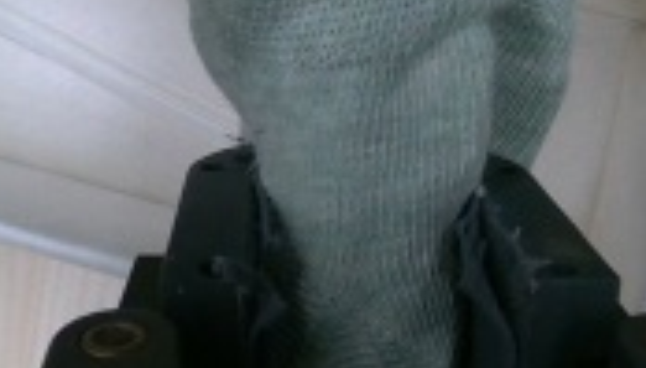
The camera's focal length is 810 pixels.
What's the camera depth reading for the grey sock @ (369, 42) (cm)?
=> 8.5
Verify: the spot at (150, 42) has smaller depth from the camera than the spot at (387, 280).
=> no
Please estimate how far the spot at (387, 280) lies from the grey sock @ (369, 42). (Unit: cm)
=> 2.7
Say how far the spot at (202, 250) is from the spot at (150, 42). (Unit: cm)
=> 21.9
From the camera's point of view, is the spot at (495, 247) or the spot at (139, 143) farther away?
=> spot at (139, 143)
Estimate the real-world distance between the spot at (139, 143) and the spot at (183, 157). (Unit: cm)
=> 1.8
